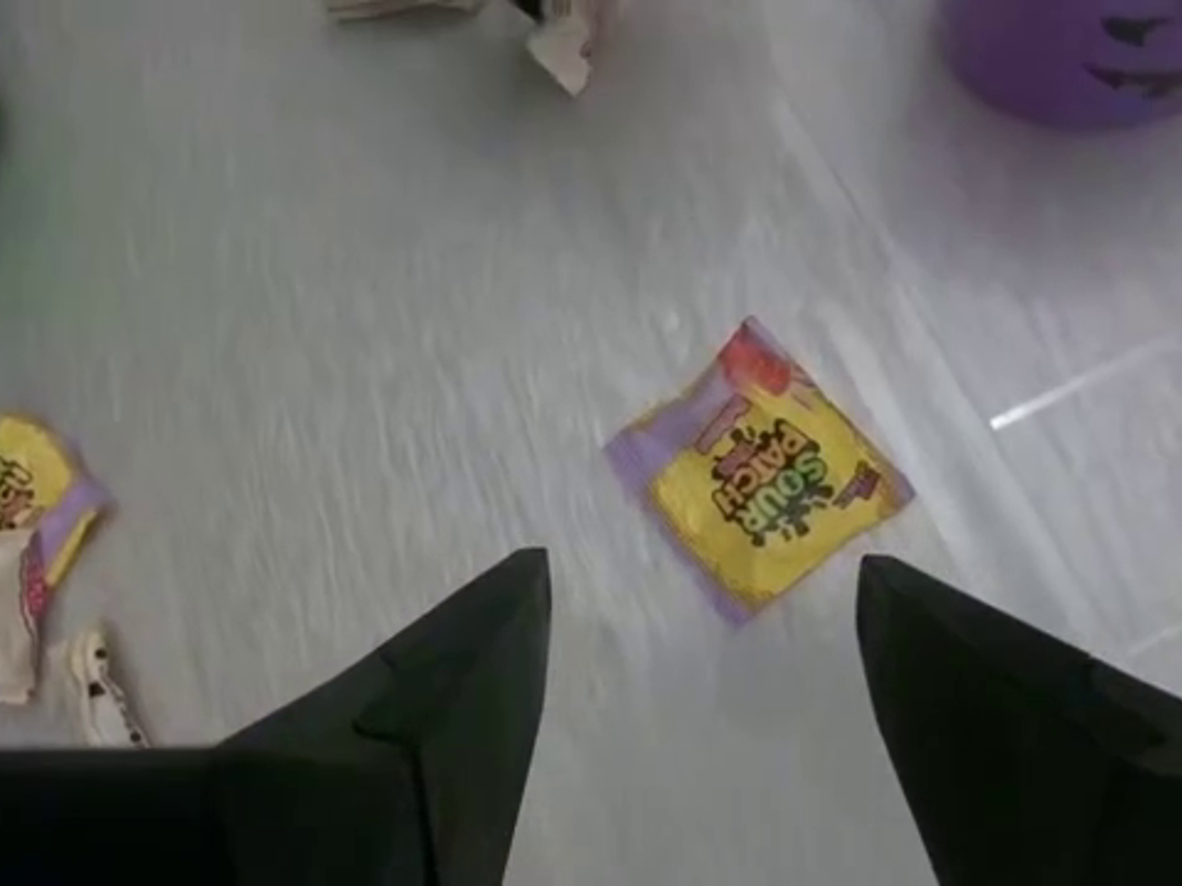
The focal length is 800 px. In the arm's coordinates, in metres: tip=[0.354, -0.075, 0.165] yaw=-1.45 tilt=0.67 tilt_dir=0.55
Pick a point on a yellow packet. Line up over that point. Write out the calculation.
Yellow packet: at (771, 481)
Where the gripper would land: (825, 617)
Error right in the picture ≈ -0.015 m
Error up in the picture ≈ 0.044 m
Picture right, in the arm's axes = (cos(yaw), sin(yaw)) = (cos(-1.45), sin(-1.45)) = (0.121, -0.993)
Picture up, in the arm's axes = (-sin(yaw), cos(yaw)) = (0.993, 0.121)
Move = error right * picture right + error up * picture up = -0.015 * (0.121, -0.993) + 0.044 * (0.993, 0.121) = (0.042, 0.020) m
Goal = tip + move = (0.354, -0.075) + (0.042, 0.020) = (0.396, -0.055) m
Distance to move = sqrt(0.042^2 + 0.020^2) = 0.047 m
Lined up to begin with (within 0.02 m)? 0.047 >= 0.02, so no
